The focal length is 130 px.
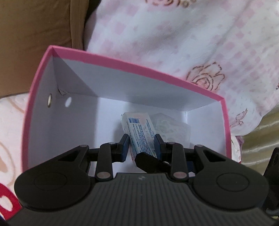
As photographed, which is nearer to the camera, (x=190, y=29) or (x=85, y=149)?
(x=85, y=149)

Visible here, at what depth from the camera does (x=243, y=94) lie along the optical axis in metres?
0.242

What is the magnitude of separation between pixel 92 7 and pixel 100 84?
0.113 meters

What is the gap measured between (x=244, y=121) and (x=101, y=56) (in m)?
0.411

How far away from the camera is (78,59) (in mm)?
112

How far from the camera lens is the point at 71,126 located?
0.180 m

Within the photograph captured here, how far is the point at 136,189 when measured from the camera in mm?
51

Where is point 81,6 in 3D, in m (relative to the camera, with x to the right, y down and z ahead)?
(-0.069, -0.119, 0.107)

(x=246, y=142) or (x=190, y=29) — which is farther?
(x=246, y=142)

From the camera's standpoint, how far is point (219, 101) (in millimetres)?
223

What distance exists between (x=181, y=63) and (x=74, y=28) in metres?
0.150

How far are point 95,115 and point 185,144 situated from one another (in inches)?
7.03

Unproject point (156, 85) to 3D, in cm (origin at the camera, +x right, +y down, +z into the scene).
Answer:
(2.1, -2.8, 17.0)

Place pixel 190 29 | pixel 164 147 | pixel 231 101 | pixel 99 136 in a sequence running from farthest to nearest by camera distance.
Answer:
pixel 231 101 → pixel 99 136 → pixel 190 29 → pixel 164 147

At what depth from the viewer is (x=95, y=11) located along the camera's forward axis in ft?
0.431

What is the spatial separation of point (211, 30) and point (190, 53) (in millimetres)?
46

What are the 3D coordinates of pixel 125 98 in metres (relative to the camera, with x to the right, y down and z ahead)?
(-0.025, -0.014, 0.219)

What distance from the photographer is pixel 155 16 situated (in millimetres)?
120

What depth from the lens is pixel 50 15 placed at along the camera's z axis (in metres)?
0.083

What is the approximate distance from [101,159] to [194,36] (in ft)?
0.554

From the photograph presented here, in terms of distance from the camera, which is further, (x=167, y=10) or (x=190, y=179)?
(x=167, y=10)

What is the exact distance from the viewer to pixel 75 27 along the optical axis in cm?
12.1

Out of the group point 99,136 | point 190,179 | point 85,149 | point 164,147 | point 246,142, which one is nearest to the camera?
point 190,179
